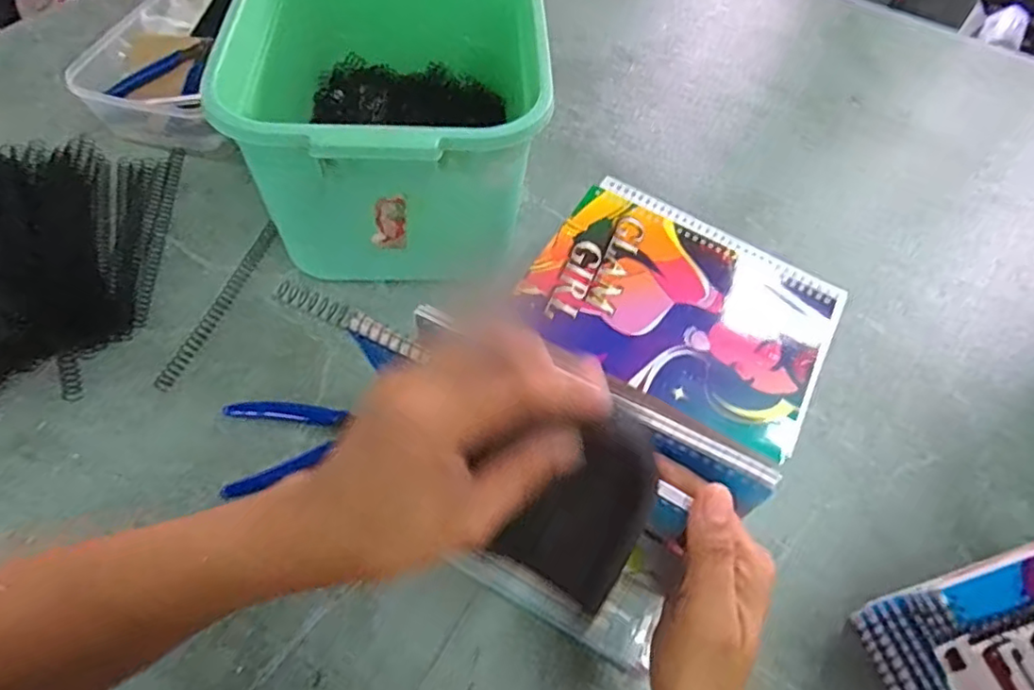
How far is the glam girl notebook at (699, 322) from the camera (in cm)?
42.4
